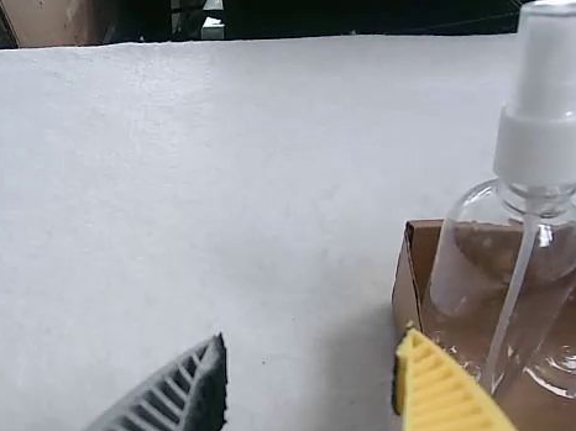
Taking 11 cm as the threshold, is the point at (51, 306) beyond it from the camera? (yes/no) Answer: Yes.
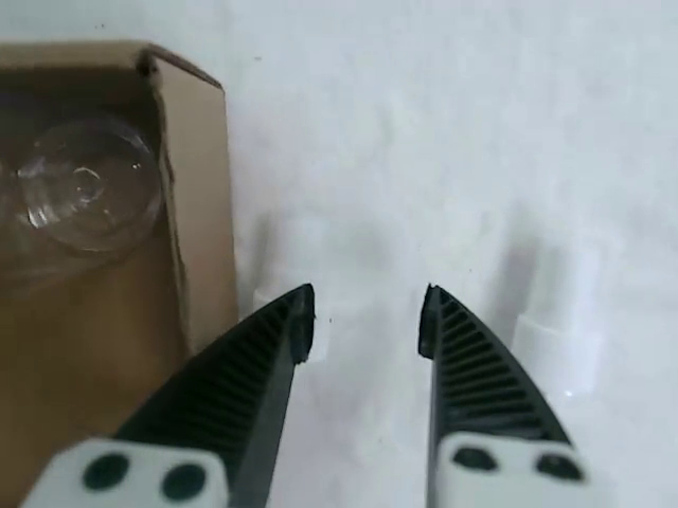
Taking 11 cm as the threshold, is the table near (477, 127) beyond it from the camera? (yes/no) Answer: Yes.
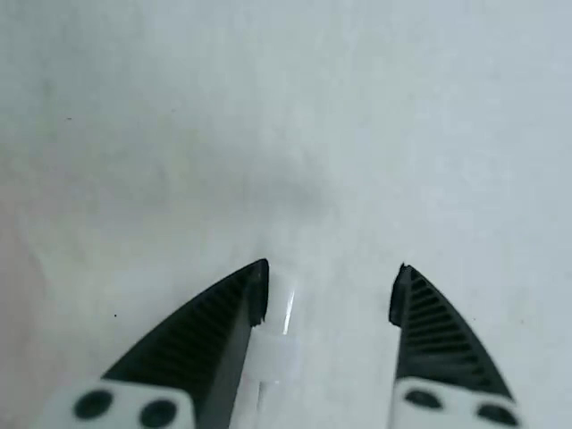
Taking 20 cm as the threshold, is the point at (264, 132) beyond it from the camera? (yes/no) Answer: No.
